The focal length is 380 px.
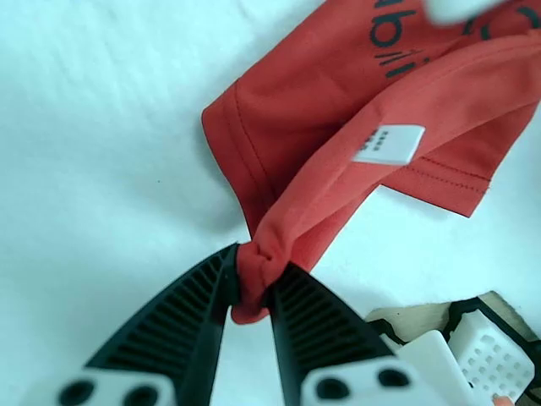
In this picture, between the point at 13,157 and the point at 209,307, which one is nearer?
the point at 209,307

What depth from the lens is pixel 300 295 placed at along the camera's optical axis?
0.105 m

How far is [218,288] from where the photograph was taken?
110 millimetres

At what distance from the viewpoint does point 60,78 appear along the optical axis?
0.155 metres

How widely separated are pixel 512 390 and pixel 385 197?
0.152 meters

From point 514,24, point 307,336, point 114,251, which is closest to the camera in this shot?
point 307,336

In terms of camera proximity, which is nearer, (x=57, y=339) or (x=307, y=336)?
(x=307, y=336)

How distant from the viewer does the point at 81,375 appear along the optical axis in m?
0.075

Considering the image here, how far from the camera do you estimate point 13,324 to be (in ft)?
0.690

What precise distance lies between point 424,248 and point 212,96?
0.433 feet

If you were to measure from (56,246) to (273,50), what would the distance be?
13.9 centimetres

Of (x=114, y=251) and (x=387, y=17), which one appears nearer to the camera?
(x=387, y=17)

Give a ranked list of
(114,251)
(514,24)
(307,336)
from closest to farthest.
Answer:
1. (307,336)
2. (514,24)
3. (114,251)

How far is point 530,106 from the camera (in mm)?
151

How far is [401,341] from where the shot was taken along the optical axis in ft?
0.762

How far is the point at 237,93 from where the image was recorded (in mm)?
146

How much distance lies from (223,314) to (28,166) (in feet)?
0.386

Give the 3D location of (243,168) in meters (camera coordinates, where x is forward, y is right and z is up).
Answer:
(0.157, -0.007, 0.012)

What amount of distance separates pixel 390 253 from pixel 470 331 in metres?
0.069

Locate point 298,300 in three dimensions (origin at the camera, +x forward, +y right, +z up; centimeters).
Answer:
(10.4, 1.0, -2.8)

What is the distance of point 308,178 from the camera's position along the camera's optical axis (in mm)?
128

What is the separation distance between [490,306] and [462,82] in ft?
0.477

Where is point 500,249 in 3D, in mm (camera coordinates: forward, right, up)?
(204, 126, -27)
